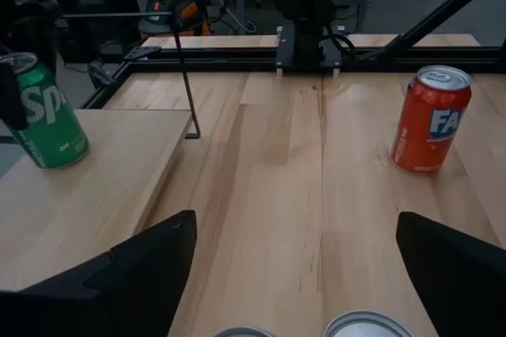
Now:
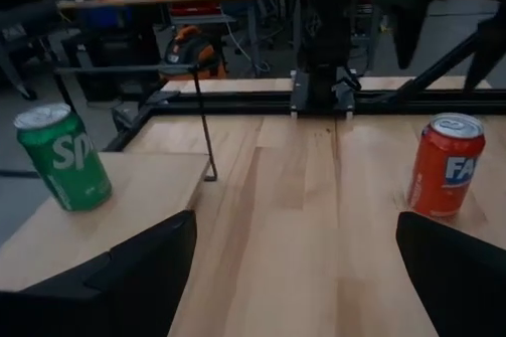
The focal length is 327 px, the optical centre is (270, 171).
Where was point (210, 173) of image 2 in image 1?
[193, 130]
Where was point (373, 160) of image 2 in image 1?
[359, 117]
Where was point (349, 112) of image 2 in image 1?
[336, 69]
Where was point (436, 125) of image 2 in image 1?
[422, 77]
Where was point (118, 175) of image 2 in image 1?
[95, 132]
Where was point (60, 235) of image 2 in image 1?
[37, 192]
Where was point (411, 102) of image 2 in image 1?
[399, 59]
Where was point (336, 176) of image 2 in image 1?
[321, 133]
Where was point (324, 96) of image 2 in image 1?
[310, 52]
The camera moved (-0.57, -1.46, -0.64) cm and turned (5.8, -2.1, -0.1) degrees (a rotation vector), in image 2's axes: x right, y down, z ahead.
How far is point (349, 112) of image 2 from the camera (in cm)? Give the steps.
Same point in image 1: (336, 69)
Lens distortion: small
With the camera's turn undone = (336, 69) rotated by (-5.8, 2.1, 0.1) degrees = (347, 104)
Disparity in y = 104 - 112 = -8 px, too small to triangulate
Estimated depth ≈ 62.6 cm
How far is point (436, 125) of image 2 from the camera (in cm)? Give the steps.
Same point in image 1: (422, 77)
Lens distortion: small
With the camera's turn undone = (422, 77) rotated by (-5.8, 2.1, 0.1) degrees = (433, 111)
Disparity in y = 111 - 125 = -14 px
Pixels from centre = 111 - 171 = -60 px
Depth = (focal length × move down - pixels from centre × move ahead) / disparity = (327 × (-1.46) - (-60) × (-0.64)) / (-14) = (-477.42 - 38.4) / (-14) = -515.82 / (-14) = 36.8 cm
